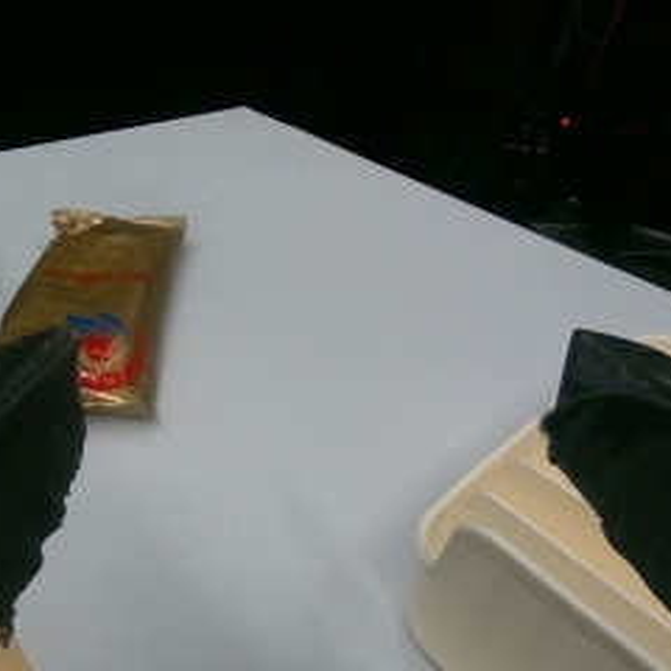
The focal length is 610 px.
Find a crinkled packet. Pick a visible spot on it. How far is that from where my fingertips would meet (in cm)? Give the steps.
Where the fingertips would meet: pixel (304, 370), depth: about 11.2 cm
Crinkled packet: pixel (93, 286), depth: about 36.7 cm
Ahead = object depth - fingertip depth = 36.7 - 11.2 = 25.5 cm
Right of the fingertips: about -10.7 cm
Down from the fingertips: about -3.6 cm
Total distance = sqrt(ahead^2 + right^2 + down^2) = sqrt(25.5^2 + (-10.7)^2 + (-3.6)^2) = 27.9 cm
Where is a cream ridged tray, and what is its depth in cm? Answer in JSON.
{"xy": [529, 599], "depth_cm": 16.6}
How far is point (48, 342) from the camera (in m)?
0.090
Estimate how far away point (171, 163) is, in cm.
59.5
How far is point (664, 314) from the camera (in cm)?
44.3
